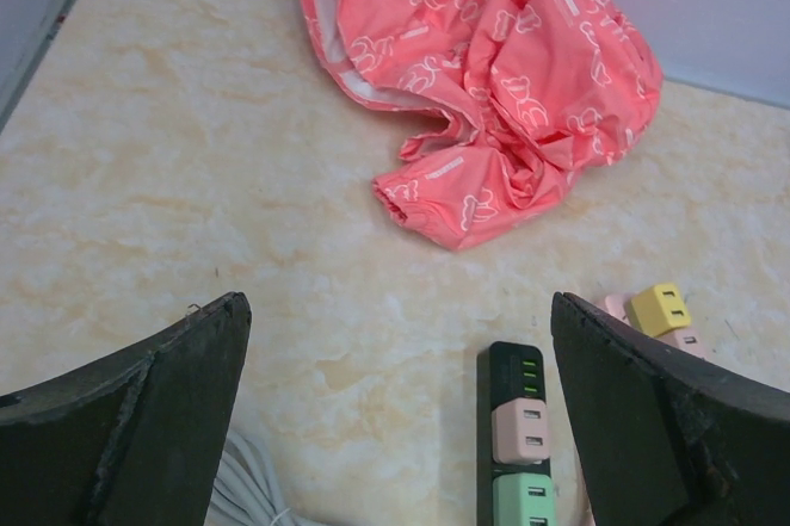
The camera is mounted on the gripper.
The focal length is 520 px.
**Question:** Robot, how far forward along the tool axis is the plug seen at (523, 490) from your fingertips?
**Answer:** 0.010 metres

**Question:** teleop check: sideways distance from claw to the plug seen at (523, 490)?
**Answer:** 0.081 metres to the right

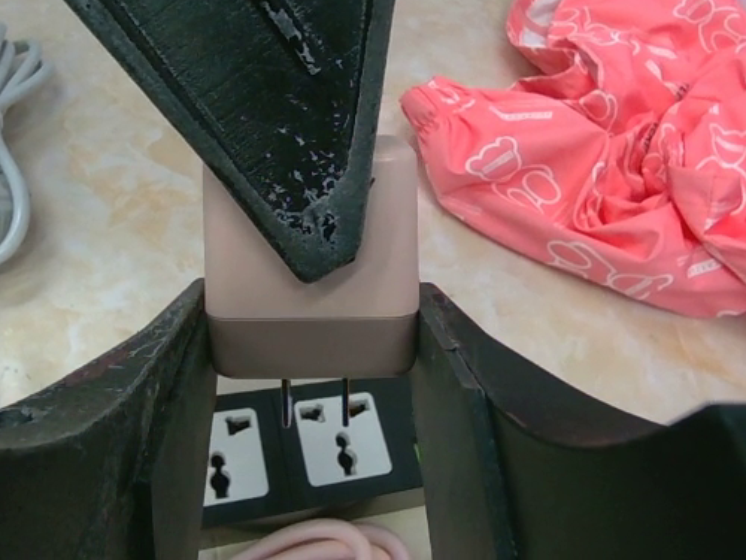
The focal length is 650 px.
**Question:** teleop check: sideways distance from claw to the black power strip seen at (294, 499)?
**Answer:** 0.013 metres to the left

